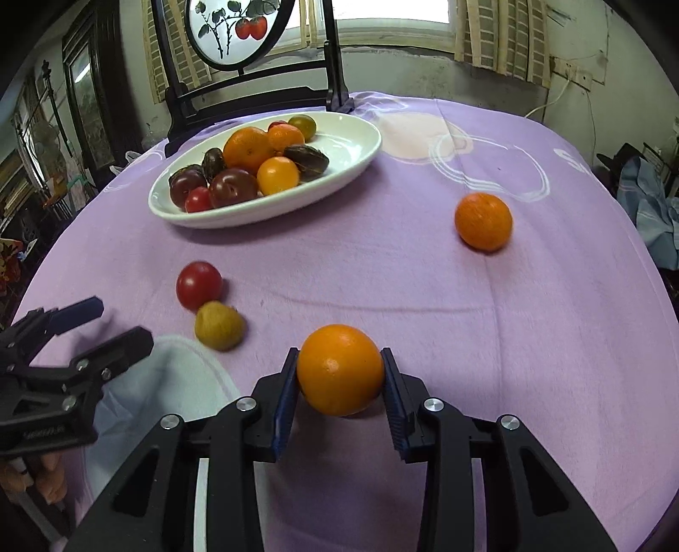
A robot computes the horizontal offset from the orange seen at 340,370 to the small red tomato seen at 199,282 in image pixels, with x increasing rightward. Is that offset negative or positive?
Negative
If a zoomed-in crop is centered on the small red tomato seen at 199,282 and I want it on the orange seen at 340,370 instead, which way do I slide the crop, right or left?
Right
